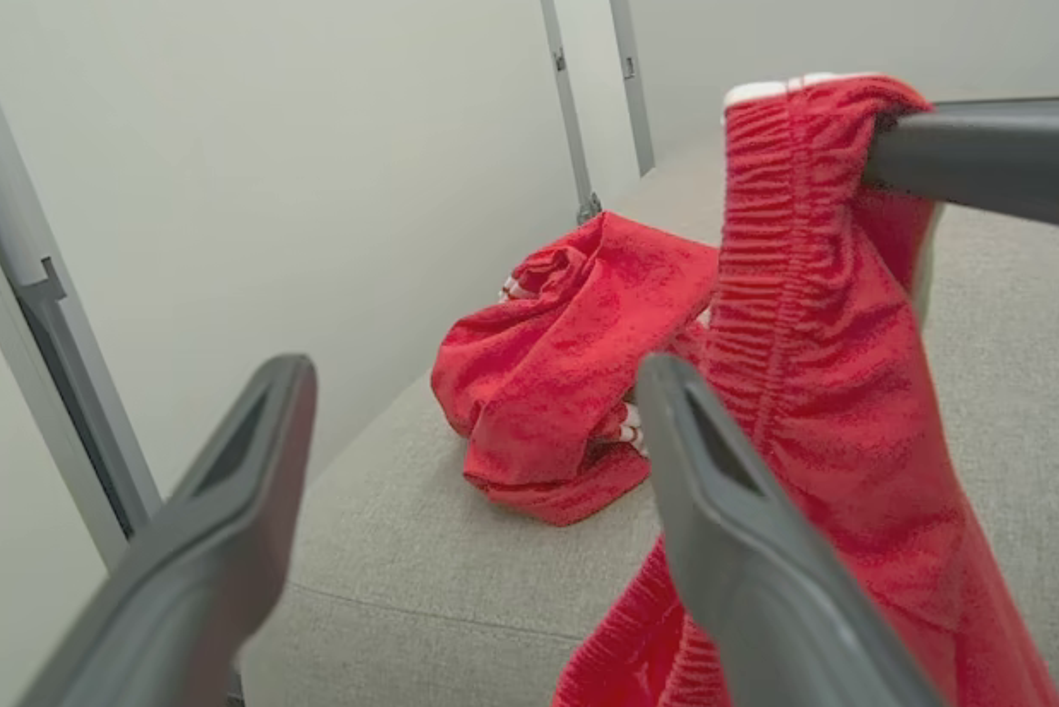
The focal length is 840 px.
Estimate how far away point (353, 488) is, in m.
0.518
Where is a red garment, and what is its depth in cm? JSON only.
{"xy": [604, 300], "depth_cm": 42.3}
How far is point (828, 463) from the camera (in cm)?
16.7
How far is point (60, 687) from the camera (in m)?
0.063
